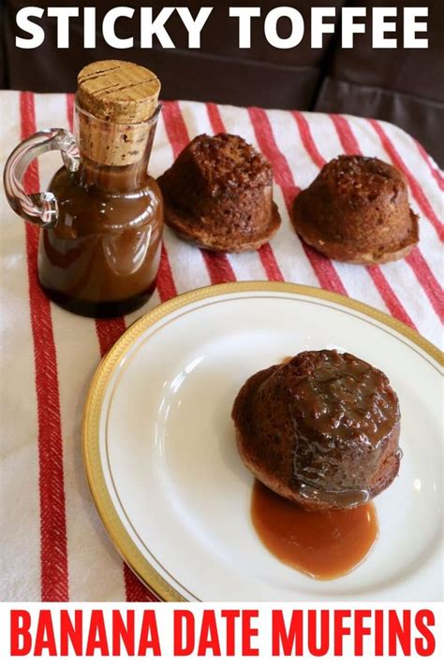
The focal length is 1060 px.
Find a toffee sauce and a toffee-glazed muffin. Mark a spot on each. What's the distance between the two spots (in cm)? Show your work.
Toffee sauce: pixel (314, 534), depth ≈ 46.5 cm
Toffee-glazed muffin: pixel (320, 429), depth ≈ 44.6 cm
Difference across the image ≈ 4.8 cm
Depth difference = 46.5 − 44.6 = 1.9 cm
Distance = √(difference across the image² + depth difference²) = √(4.8² + 1.9²) = 5.2 cm
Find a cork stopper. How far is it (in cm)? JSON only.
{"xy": [115, 110], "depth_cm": 44.9}
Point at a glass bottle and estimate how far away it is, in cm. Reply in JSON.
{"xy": [96, 199], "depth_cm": 48.5}
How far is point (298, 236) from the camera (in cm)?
61.9
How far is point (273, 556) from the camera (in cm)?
45.3
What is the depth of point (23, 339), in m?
0.516
